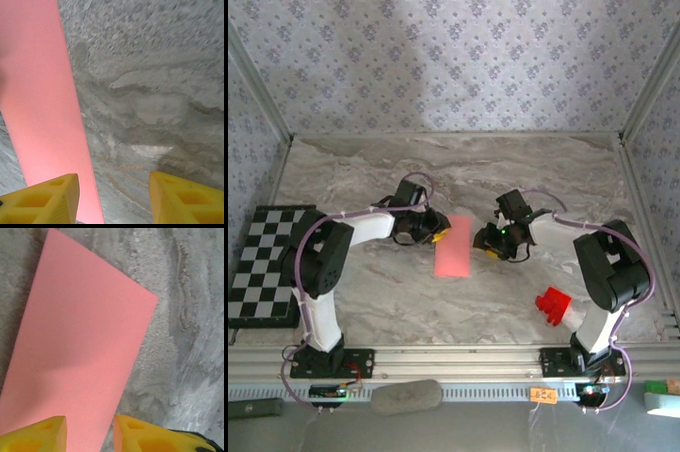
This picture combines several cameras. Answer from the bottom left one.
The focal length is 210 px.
What distance lies between the paper at pixel x=78, y=341 and the tips of the gripper? A rough figure will do.
4 cm
